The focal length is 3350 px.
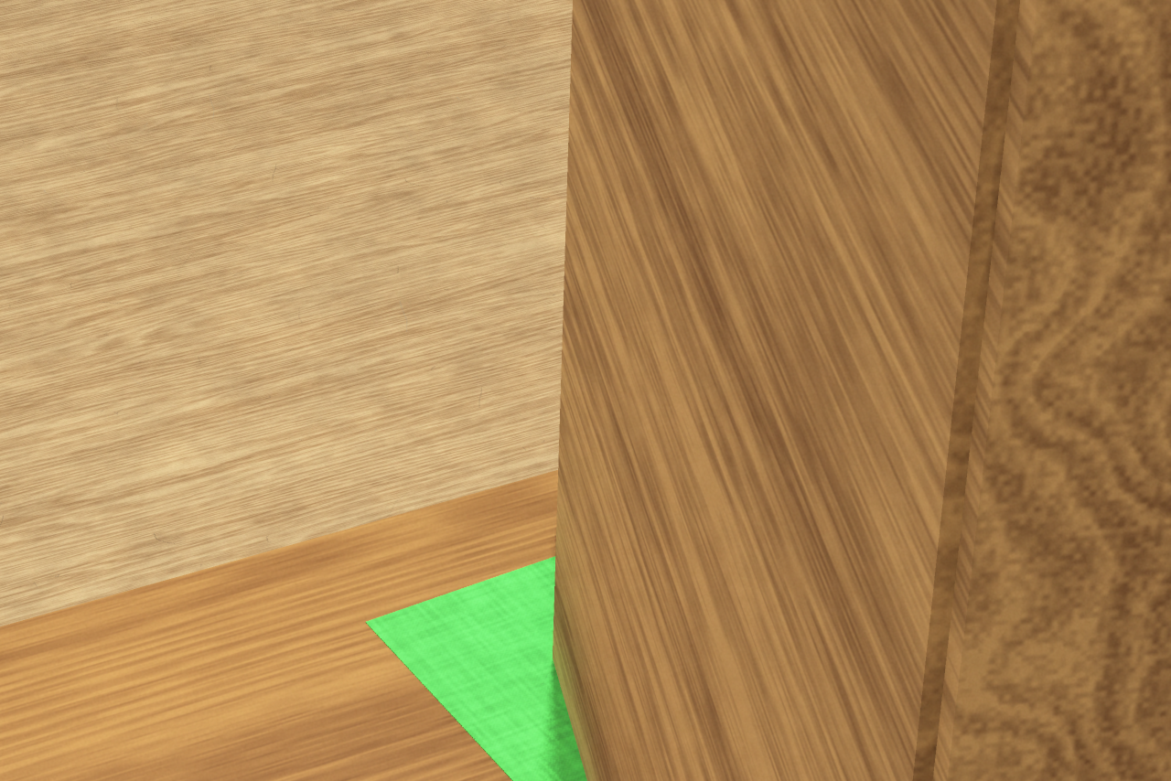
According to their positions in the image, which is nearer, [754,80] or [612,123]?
[754,80]

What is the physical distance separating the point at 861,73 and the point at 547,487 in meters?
0.463

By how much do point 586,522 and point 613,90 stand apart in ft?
0.436

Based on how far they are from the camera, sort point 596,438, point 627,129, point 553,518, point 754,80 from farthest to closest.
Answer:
point 553,518 → point 596,438 → point 627,129 → point 754,80

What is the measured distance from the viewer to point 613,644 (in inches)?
32.98

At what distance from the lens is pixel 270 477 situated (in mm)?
2409

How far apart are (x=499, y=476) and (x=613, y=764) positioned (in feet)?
5.149

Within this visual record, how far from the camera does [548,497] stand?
1.004 metres

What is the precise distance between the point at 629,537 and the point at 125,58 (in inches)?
86.75

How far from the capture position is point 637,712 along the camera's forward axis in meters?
0.811

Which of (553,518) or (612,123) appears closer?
(612,123)

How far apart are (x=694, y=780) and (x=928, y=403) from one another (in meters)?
0.233

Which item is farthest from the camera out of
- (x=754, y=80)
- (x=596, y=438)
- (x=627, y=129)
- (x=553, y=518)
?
(x=553, y=518)

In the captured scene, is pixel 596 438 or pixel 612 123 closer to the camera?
pixel 612 123

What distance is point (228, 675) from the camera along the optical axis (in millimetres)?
928

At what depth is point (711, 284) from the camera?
689mm

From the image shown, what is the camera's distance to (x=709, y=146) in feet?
2.232

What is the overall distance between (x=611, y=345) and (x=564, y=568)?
11.3 cm

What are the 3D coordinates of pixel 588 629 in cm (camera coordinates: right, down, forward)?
(0.1, 6.2, 87.3)

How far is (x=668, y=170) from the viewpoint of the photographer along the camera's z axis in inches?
28.51

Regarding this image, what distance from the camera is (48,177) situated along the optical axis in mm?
2762

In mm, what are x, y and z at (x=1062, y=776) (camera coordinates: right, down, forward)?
(79, 64, 554)

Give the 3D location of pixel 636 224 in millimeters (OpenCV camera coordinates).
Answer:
(12, -38, 765)
